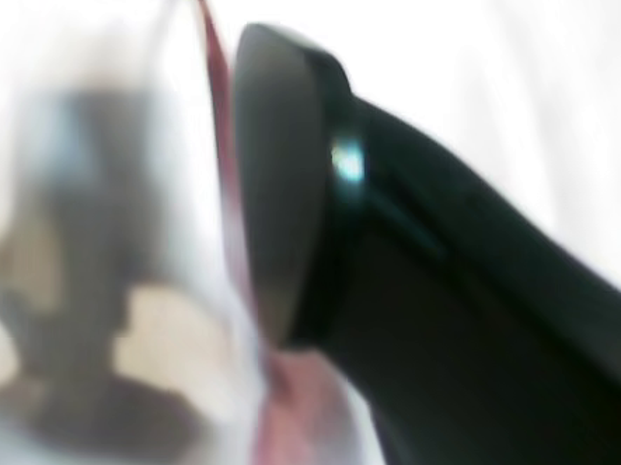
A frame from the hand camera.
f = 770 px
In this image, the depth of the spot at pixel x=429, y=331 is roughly 7.9 cm.
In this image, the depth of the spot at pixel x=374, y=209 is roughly 8.1 cm.
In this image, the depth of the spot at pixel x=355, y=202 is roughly 8.1 cm.
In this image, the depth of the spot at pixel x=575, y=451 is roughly 6.6 cm.
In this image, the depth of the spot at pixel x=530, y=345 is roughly 6.8 cm.
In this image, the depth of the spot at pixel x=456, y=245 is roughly 7.4 cm.
